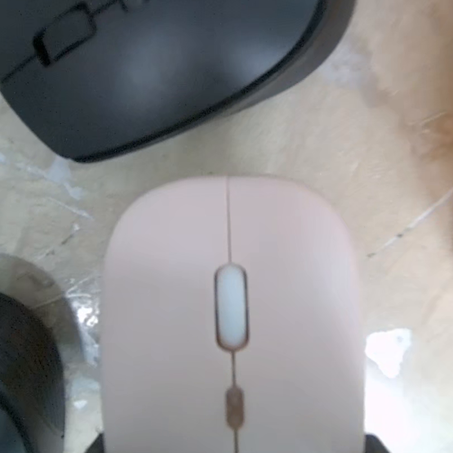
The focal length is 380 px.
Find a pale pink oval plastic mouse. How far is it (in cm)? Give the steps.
Position in the image: (234, 432)
Edge pixels: (102, 380), (363, 380)
Size in the image = 363 - 102 = 261 px
True size ≈ 5.1 cm
Distance from the camera = focal length × true size / size in the image = 380 × 5.1 / 261 = 7.4 cm
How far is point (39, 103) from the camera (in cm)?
9.3
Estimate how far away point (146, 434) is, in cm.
7.3
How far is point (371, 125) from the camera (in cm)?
12.0
